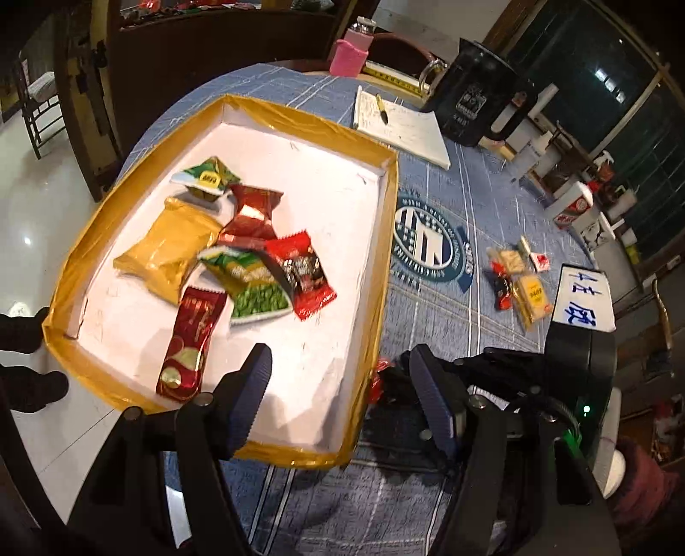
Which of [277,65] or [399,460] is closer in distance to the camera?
[399,460]

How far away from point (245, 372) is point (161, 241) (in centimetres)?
12.9

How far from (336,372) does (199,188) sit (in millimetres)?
182

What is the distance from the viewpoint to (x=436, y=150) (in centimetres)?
38.8

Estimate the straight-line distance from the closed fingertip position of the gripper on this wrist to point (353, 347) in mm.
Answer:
65

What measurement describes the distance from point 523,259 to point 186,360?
46.3 centimetres

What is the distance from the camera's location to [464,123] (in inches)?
16.95

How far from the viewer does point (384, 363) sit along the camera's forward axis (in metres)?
0.20

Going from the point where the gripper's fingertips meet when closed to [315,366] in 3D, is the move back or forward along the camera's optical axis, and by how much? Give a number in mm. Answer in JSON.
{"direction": "forward", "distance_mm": 52}

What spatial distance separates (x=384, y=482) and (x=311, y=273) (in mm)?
173

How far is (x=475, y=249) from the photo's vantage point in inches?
12.38

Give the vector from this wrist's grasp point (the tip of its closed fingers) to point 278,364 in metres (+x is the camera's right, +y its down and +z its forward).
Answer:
(-0.042, 0.023, 0.044)

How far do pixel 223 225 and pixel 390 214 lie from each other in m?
0.15

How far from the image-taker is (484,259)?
1.026 feet

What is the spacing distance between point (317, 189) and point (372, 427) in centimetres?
22.5

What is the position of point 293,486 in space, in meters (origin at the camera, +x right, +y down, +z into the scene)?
(-0.032, 0.140, 0.138)

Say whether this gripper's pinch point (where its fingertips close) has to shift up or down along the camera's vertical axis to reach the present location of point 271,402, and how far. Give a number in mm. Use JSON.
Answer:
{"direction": "down", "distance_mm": 46}

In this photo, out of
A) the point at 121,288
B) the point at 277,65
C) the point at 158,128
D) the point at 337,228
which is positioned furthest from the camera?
the point at 277,65

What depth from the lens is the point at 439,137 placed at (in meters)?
0.41

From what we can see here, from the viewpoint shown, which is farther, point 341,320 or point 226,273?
point 341,320

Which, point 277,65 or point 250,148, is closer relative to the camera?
point 250,148

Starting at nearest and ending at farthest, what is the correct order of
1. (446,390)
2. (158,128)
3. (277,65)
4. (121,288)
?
(446,390) → (121,288) → (158,128) → (277,65)

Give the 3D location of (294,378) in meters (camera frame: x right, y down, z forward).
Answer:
(-0.032, 0.067, 0.173)

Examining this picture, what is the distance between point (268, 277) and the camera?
18.4 centimetres

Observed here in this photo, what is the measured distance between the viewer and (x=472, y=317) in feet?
0.85

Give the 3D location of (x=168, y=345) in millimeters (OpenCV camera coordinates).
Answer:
(-119, 44, 151)

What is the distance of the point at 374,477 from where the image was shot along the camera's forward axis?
15.8 cm
